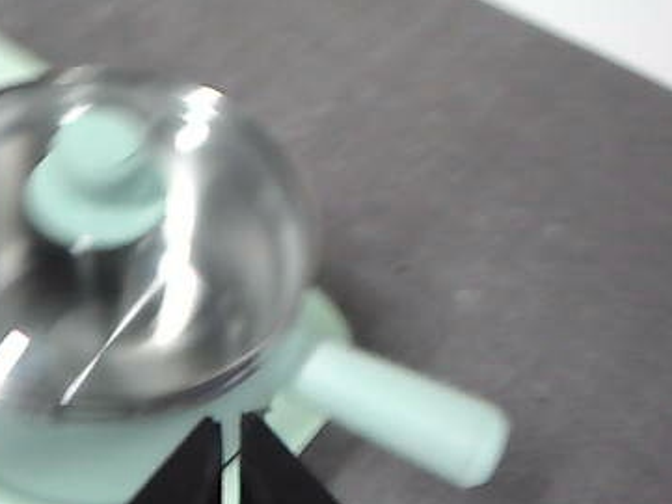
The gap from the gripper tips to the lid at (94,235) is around 16.5 centimetres.
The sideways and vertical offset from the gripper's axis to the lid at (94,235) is 4.5 centimetres to the left and 2.6 centimetres down.
